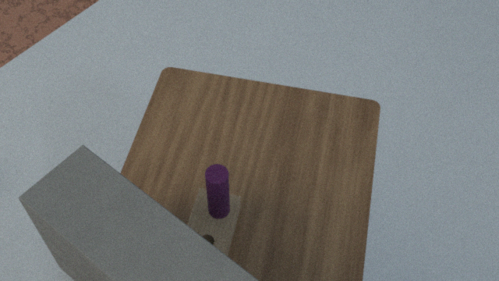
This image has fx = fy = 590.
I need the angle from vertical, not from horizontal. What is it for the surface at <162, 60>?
90 deg
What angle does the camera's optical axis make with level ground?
54 deg
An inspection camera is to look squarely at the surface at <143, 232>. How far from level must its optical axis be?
90 deg
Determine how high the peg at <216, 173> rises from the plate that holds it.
2 inches
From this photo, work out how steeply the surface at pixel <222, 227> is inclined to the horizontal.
0 deg
